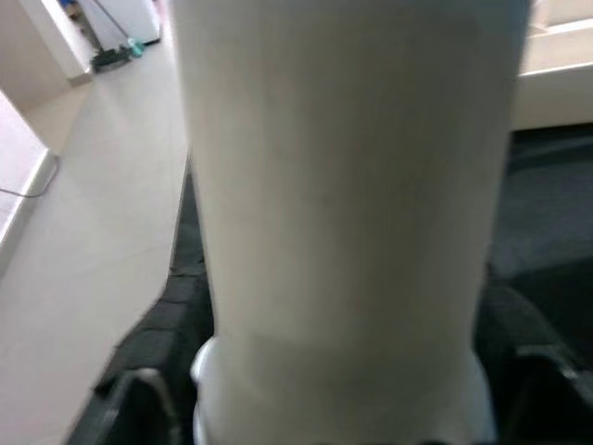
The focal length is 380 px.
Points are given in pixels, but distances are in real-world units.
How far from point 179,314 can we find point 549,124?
229mm

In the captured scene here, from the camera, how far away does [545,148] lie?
211mm

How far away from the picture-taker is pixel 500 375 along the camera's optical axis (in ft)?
0.21

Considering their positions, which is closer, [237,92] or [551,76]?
[237,92]

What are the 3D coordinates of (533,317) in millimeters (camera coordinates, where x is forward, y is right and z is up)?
(65, 40, -16)

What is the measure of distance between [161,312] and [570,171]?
0.694ft

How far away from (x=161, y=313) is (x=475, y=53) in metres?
0.06

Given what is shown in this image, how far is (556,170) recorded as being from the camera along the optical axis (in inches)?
7.77

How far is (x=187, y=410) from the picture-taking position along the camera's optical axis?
63mm

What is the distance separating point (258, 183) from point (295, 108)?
0.44 inches

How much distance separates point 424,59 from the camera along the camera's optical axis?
42mm

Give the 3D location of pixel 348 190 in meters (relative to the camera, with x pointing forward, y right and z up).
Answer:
(0.049, 0.006, 0.004)

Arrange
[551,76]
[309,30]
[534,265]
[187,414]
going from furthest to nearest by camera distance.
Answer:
1. [551,76]
2. [534,265]
3. [187,414]
4. [309,30]

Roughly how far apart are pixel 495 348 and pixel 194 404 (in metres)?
0.05

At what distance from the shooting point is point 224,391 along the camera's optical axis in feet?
0.20

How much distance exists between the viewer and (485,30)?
4.2 cm

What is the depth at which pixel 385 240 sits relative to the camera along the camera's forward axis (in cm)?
5.2

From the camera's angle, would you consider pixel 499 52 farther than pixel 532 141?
No

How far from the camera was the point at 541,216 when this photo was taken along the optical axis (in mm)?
177

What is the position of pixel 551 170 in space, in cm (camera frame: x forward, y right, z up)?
(19.8, 13.2, 2.8)

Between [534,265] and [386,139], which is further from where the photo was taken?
[534,265]

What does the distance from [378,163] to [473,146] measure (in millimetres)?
13

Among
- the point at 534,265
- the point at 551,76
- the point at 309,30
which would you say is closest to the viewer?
the point at 309,30
